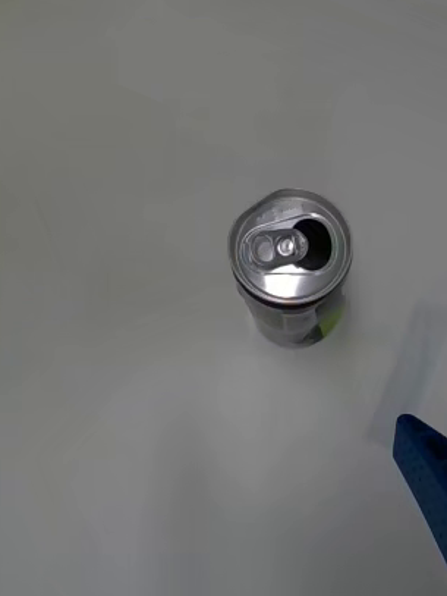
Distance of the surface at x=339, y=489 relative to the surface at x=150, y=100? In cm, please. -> About 27.7 centimetres
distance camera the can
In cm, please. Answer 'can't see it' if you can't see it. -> About 24.4 centimetres
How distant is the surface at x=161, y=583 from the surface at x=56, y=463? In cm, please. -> About 9.0 centimetres
